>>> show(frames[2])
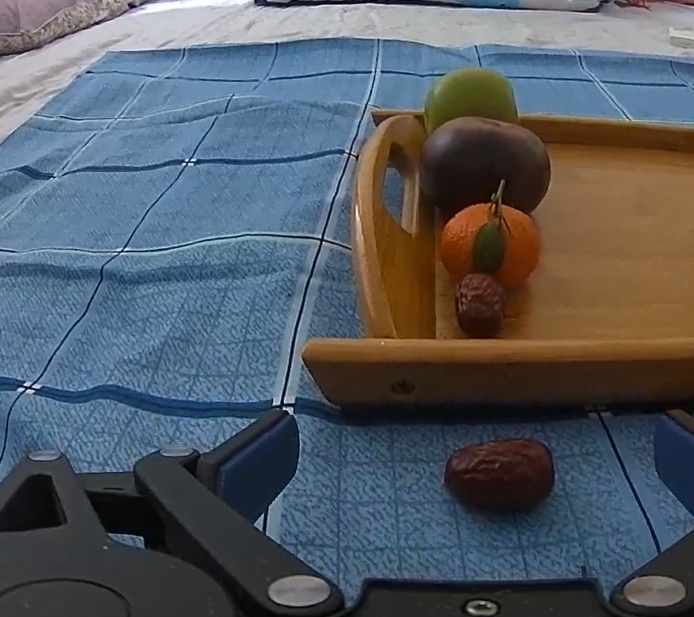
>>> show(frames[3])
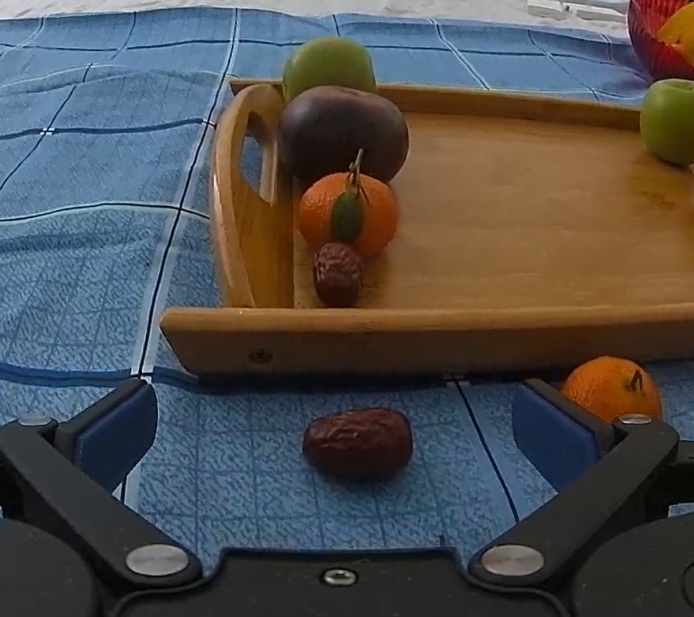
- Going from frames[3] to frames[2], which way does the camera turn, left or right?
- Left.
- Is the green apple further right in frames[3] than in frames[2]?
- No.
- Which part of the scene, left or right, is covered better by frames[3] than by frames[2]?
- Right.
